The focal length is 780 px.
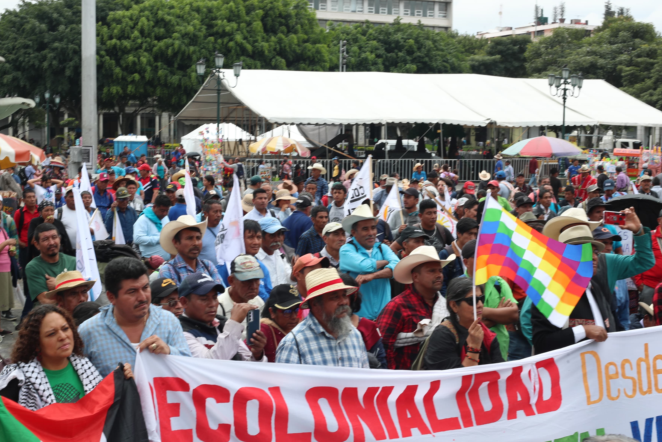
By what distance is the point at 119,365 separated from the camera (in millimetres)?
3943

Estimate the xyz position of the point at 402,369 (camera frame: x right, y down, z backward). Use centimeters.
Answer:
(43, 89, -470)

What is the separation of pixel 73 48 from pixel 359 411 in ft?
172

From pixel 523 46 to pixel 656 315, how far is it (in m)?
74.1

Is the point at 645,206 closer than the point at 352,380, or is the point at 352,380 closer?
the point at 352,380

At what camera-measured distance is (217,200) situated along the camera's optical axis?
925cm

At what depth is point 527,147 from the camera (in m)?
22.2

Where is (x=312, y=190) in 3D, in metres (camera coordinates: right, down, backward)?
(-0.32, -0.53, -13.60)

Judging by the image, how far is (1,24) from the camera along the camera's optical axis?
53.5 m

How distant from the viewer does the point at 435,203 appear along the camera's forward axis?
8.12 m

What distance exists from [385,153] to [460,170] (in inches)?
128

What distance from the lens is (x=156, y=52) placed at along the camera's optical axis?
51188 millimetres

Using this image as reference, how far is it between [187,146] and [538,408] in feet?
106

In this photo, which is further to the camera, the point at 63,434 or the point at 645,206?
the point at 645,206

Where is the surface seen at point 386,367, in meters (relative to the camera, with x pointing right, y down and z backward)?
(0.37, 0.97, -5.20)

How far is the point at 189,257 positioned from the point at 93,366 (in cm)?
216

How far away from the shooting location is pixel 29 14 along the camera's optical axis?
53.2 m

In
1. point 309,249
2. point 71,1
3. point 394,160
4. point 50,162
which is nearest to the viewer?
point 309,249

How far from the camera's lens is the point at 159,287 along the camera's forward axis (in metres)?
5.41

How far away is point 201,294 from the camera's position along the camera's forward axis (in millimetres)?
4767

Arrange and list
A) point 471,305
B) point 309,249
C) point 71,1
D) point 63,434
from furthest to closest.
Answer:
point 71,1 → point 309,249 → point 471,305 → point 63,434

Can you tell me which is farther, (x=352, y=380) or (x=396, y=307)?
(x=396, y=307)

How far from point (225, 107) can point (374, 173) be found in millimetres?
8140
